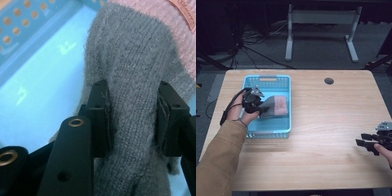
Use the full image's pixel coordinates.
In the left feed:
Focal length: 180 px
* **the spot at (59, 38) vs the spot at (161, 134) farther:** The spot at (59, 38)
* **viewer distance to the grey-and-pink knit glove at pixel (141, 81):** 8.7 cm
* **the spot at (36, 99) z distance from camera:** 21.3 cm
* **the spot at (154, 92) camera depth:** 8.7 cm
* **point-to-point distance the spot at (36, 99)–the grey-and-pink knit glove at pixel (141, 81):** 15.6 cm
